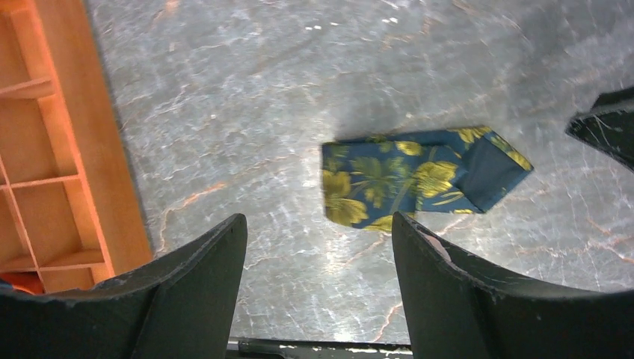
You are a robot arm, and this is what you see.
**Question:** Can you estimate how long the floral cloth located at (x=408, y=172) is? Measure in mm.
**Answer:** 163 mm

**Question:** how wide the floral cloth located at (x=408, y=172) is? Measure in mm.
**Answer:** 66 mm

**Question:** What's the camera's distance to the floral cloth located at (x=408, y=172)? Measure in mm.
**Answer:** 203 mm

